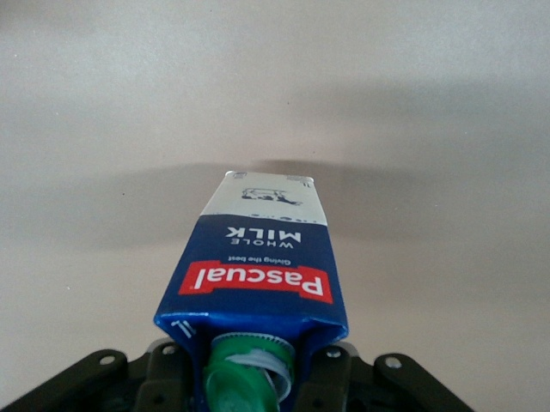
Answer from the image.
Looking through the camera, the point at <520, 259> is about 0.41 metres away.
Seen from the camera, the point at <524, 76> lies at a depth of 0.33 metres.
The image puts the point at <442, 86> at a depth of 0.33 metres.
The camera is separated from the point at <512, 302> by 0.43 metres.
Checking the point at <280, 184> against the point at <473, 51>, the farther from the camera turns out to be the point at <473, 51>.
